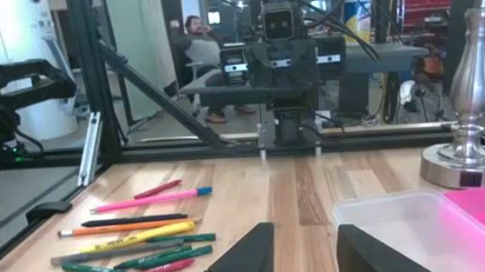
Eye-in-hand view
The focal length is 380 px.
1. Up or down from the gripper's aim in the wrist cam: how far to the red crayon seen at (163, 270), in cm? Leave out the unit. Positive means down.
19
2. Could you tell me the side and height adjustment to line the gripper up with the grey pen, in cm? Leave out the unit. Use signs: + is right and down.
-24, 19
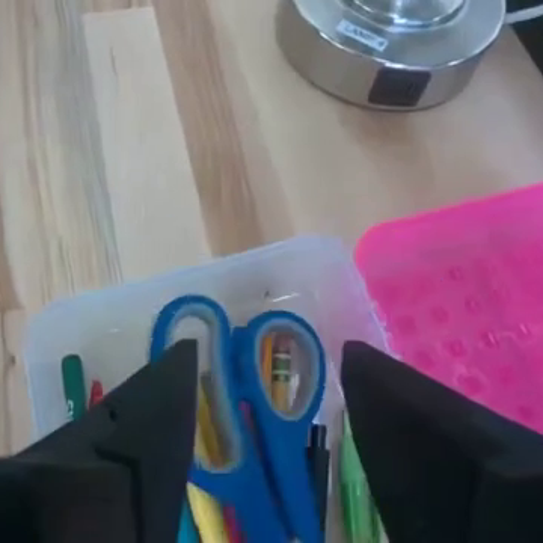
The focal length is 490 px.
3. Up or down from the gripper's aim in the wrist cam: how far to the scissors, in cm? Leave out the unit. Positive means down.
7
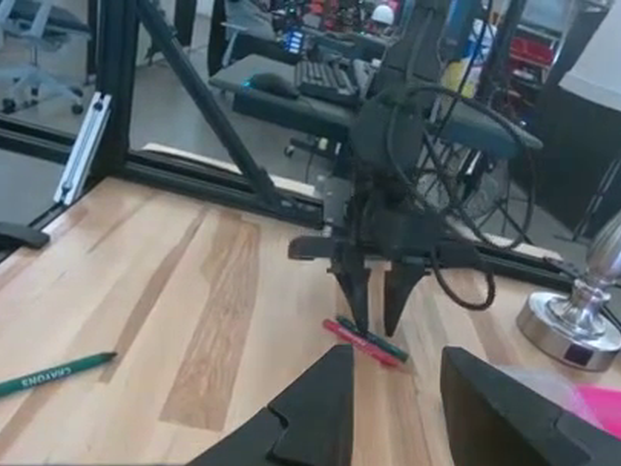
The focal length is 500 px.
4. Up or down from the gripper's aim in the wrist cam: how far to the green marker seen at (77, 367), in cm? Leave out the unit. Use signs: + is down.
14
